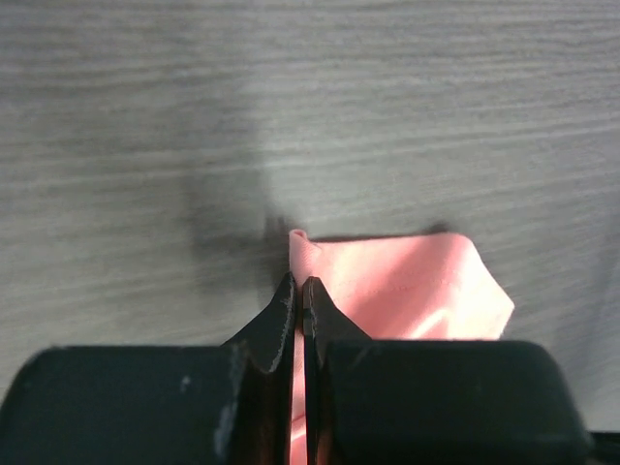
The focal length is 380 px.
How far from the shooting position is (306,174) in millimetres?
142

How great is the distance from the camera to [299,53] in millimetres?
127

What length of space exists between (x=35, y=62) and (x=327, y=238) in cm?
10.9

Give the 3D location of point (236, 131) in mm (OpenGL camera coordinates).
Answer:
(-25, 35, -128)

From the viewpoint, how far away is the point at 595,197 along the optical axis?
0.210 meters

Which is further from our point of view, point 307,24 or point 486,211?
point 486,211

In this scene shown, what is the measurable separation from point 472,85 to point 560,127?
0.200 feet

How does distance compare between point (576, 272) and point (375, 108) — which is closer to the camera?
point (375, 108)

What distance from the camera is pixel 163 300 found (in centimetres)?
13.9

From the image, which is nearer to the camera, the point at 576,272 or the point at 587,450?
the point at 587,450

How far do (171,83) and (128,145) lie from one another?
0.077 feet

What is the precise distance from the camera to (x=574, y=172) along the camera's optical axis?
197 mm

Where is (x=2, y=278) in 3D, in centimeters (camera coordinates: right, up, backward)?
(-9.6, -1.4, -11.7)

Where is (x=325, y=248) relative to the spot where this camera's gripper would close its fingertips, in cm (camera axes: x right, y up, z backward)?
(0.9, 1.3, -0.5)

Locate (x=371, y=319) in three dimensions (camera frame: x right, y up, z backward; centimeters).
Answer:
(2.7, -3.7, -16.8)

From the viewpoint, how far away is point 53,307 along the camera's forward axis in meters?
0.126

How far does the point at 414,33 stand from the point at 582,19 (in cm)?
8.7

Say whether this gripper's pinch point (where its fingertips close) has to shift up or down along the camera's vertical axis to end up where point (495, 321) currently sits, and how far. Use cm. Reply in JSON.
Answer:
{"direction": "down", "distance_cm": 2.6}

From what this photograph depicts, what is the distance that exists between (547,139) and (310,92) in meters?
0.124

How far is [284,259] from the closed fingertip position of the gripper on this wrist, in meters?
0.011

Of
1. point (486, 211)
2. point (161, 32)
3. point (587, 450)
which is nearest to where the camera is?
point (587, 450)

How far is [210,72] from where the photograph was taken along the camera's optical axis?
11.9 centimetres

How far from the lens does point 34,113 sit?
0.348ft

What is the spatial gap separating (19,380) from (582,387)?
13.85 inches

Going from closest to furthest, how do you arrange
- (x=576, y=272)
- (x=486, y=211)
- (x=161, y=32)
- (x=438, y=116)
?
(x=161, y=32) < (x=438, y=116) < (x=486, y=211) < (x=576, y=272)

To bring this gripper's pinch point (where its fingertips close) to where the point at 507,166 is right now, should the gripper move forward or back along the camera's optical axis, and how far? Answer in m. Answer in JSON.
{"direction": "forward", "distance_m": 0.028}

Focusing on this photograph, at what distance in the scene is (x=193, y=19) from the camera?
0.112 m
